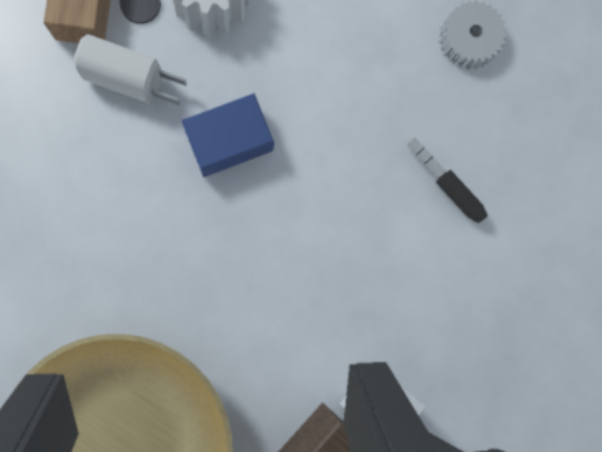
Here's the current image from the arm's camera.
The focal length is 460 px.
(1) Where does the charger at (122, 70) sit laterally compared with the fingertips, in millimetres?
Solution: left: 56 millimetres
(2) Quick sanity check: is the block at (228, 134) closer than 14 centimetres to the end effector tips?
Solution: no
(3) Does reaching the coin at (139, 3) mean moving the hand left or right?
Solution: left
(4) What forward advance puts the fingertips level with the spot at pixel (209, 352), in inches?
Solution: 5.1 inches
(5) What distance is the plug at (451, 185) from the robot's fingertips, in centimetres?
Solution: 22.0 centimetres
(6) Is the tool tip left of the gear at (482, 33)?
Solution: yes
